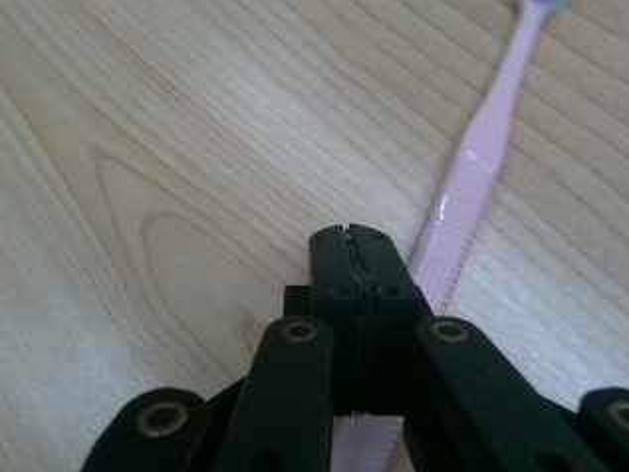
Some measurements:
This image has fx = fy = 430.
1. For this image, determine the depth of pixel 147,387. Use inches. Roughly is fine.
Roughly 4 inches
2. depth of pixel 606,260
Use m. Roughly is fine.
Roughly 0.11 metres
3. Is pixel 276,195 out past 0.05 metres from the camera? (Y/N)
Y
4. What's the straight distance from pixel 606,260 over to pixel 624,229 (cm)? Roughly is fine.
Roughly 1 centimetre
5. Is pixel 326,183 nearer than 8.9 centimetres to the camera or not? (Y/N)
N
